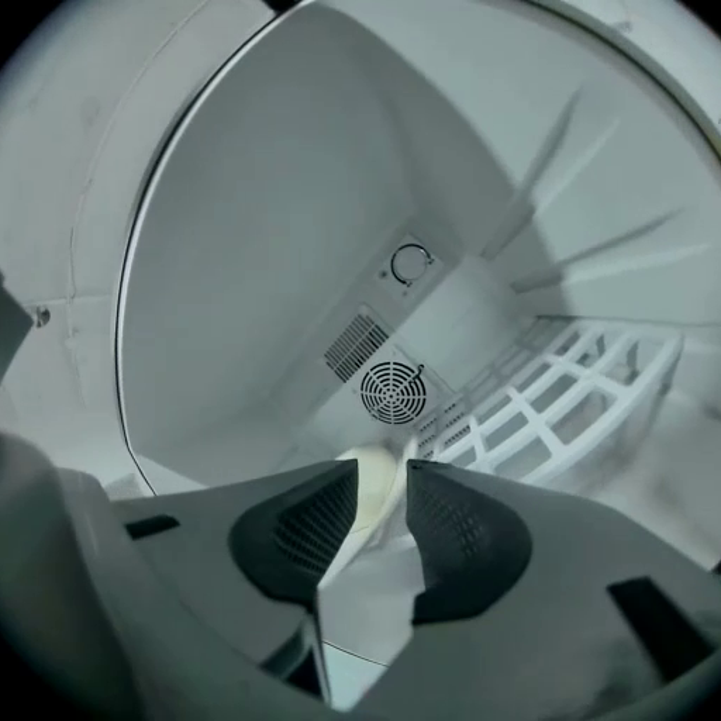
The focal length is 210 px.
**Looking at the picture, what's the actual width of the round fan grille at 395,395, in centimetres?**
7.8

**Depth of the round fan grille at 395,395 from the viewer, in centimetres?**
24.3

